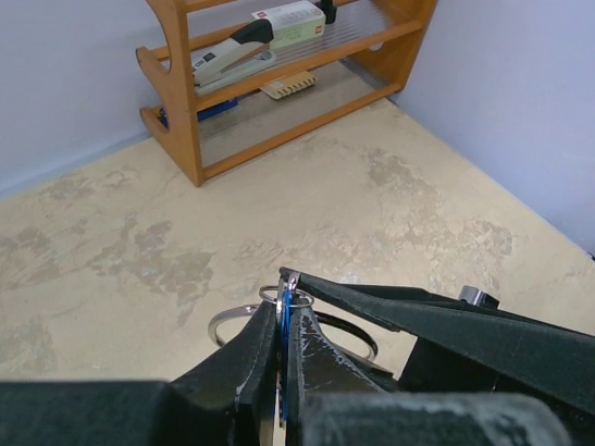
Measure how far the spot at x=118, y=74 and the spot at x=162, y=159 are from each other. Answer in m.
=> 0.146 m
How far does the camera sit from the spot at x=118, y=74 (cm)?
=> 68.4 cm
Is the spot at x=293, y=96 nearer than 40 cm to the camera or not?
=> no
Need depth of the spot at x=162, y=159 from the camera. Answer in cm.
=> 72.4 cm
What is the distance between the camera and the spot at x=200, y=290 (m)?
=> 0.584 m
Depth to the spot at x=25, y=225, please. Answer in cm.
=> 62.6 cm
